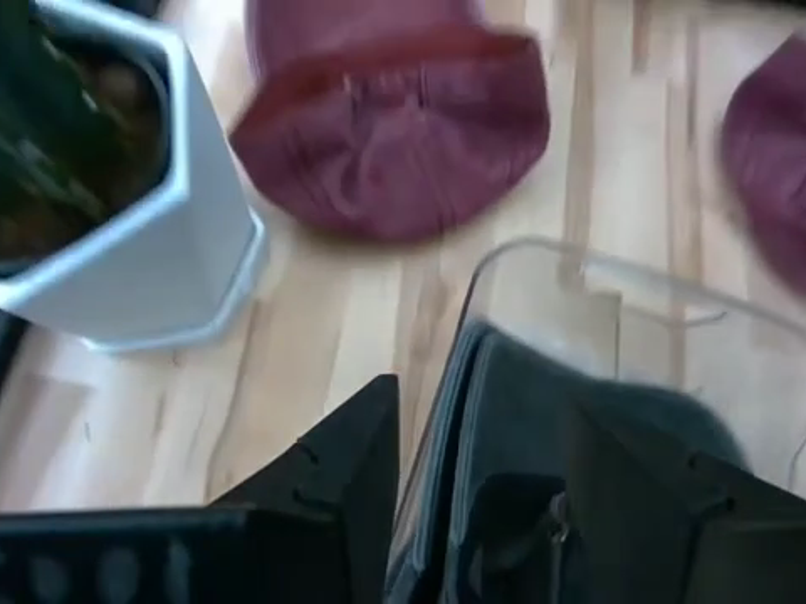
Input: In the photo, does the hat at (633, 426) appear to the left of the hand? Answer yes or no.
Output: No
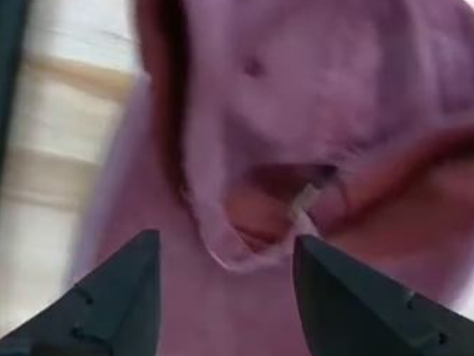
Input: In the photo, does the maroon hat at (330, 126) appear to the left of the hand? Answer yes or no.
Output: No
